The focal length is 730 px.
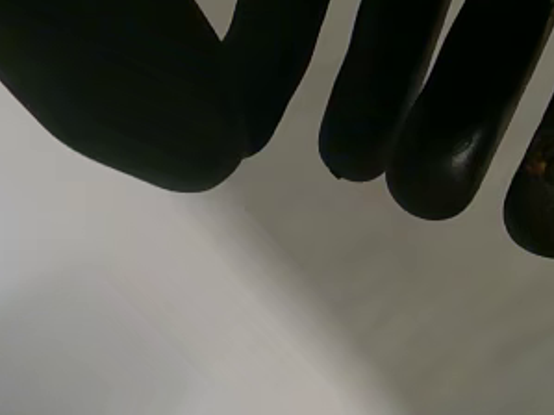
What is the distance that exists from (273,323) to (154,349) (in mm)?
160

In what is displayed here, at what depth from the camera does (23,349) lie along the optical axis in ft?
1.323

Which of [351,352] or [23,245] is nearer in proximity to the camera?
[23,245]

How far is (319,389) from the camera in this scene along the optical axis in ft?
2.028

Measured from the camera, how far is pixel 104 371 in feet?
1.440

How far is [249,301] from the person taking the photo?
2.034 ft

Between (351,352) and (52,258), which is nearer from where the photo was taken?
(52,258)

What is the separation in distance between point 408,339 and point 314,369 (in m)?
0.094

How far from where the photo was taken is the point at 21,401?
0.381m

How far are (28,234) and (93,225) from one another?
0.061 meters

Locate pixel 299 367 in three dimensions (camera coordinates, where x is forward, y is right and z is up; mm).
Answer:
(614, 19, -136)

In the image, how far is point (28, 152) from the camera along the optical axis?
20.11 inches

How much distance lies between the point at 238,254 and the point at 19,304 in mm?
256

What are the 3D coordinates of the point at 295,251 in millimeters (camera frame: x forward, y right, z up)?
(664, 18, -40)

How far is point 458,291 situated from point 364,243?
3.67 inches

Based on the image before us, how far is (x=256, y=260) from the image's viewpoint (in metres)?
0.673

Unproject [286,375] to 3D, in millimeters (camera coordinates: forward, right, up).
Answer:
(592, 8, -137)

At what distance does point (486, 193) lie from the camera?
600mm

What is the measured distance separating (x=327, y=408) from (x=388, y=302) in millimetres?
111

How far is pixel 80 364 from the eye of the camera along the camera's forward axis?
0.429 m
